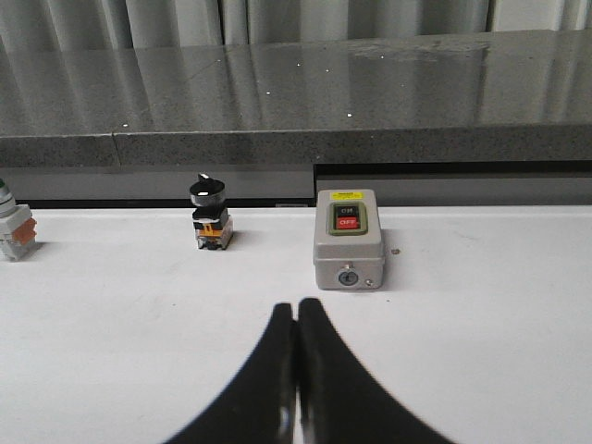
How far is the point at <377, 125> located from the point at <153, 224> in mm? Write numbers in words.
two hundred seventy-four millimetres
Is it more than 950 millimetres from the camera to the point at <503, 201>? Return a boolean.
false
Determine whether the point at <153, 224> is located at a distance greater than 1000 millimetres from the camera. Return a boolean.
false
Guess how far the point at <154, 43> is from the lens. (Unit: mm) Write numbers in words.
one thousand eighty-eight millimetres
am i right that the point at <305, 389> is further from camera than the point at <377, 125>
Return a boolean.
false
Does the point at <80, 366> fall at a range of less than 800 millimetres from the camera? Return a boolean.
true
If I'm looking through this camera, how far away is the point at <586, 15> in mm? Write numbers in words.
nine hundred thirty-four millimetres
How far are the point at <503, 201> and the point at <586, 15> from each other in mm? Write numbers in words.
six hundred seventy-eight millimetres
